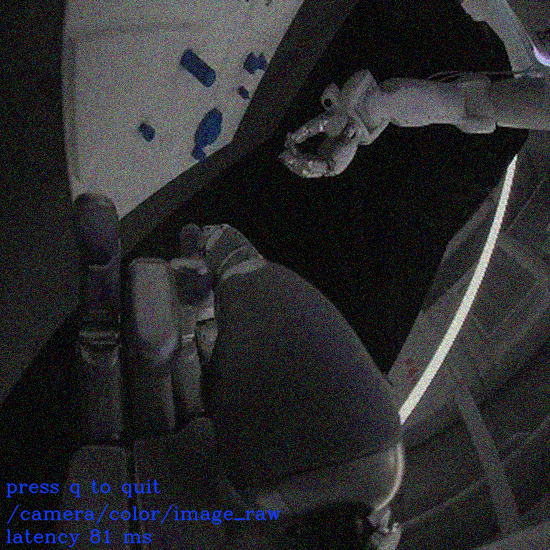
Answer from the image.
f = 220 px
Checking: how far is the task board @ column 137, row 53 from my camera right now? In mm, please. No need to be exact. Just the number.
117
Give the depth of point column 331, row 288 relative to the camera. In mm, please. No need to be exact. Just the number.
1007
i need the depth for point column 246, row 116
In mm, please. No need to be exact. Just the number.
479
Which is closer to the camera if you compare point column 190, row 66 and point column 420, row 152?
point column 190, row 66
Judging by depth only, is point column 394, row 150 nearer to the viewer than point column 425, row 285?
Yes
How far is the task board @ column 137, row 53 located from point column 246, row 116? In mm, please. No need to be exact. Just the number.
400
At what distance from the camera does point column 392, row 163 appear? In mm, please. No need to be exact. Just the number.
954
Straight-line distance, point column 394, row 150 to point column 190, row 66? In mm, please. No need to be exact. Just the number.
1058
